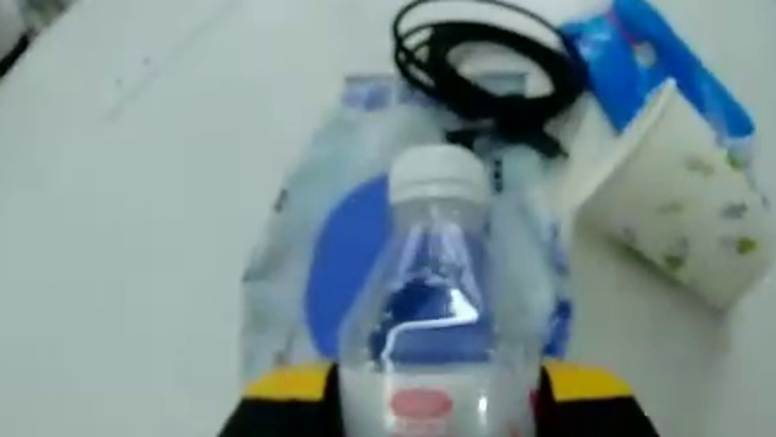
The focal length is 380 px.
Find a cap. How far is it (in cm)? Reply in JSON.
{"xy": [439, 171], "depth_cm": 11.1}
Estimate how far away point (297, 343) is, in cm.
13.3
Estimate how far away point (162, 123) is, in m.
0.213
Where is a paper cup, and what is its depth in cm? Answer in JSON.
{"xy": [672, 194], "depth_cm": 11.7}
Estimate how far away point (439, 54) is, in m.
0.189
